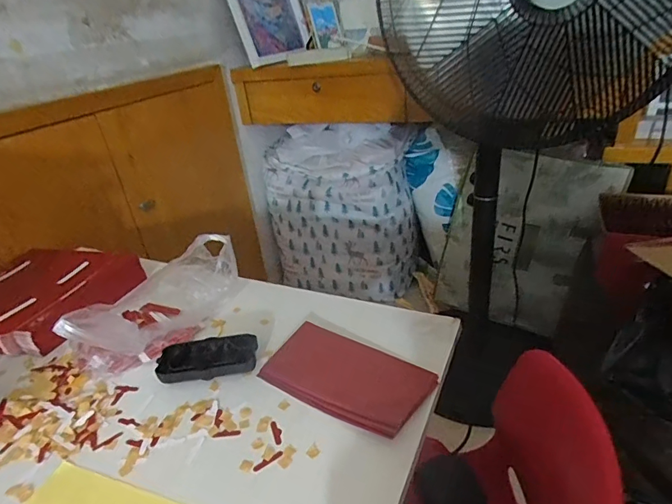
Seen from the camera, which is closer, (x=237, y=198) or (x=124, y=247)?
(x=124, y=247)

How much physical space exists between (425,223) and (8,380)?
1216mm

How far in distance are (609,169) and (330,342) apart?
858 mm

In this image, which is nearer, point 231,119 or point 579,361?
point 579,361

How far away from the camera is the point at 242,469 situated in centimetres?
39.2

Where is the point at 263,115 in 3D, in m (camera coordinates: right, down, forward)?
(-0.235, -0.438, 1.381)

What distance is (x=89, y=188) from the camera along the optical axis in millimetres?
936

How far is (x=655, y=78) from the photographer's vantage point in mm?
686

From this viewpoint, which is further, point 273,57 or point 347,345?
point 273,57

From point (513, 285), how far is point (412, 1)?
802 millimetres

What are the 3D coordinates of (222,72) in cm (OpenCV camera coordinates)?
(-32.0, -50.7, 121.0)

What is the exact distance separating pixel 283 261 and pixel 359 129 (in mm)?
523

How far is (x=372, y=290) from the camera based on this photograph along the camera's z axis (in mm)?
1498

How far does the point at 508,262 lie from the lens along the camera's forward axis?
3.793 ft

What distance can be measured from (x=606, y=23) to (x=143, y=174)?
3.162 feet

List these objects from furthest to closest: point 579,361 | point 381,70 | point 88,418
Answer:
point 381,70 > point 579,361 > point 88,418

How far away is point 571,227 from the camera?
3.496 feet

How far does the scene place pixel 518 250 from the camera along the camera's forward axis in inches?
44.59

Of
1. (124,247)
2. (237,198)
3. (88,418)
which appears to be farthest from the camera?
(237,198)

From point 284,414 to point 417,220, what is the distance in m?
1.139

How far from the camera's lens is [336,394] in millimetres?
450

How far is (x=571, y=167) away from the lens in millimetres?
1033

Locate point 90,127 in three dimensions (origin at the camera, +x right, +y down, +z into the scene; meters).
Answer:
(-0.510, -0.258, 0.890)
